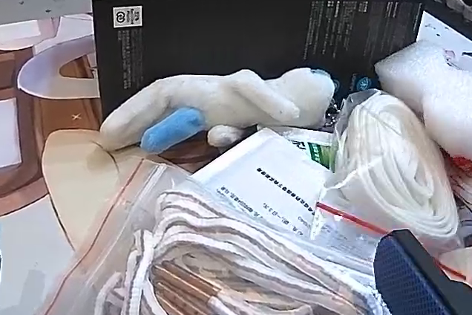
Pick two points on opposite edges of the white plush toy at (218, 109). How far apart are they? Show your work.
Real span ≈ 10.7 cm
Edge pixels: (106, 118), (330, 101)
Apparent span = √((330 - 106)² + (118 - 101)²) = 225 px
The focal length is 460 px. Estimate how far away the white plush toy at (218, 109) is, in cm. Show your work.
Depth = focal length · real span / apparent span = 460 · 10.7 / 225 = 21.9 cm
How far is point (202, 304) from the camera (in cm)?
12.7
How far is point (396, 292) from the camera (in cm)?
9.5
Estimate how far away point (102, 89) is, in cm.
21.3
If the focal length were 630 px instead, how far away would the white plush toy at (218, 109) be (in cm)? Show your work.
Depth = focal length · real span / apparent span = 630 · 10.7 / 225 = 30.0 cm
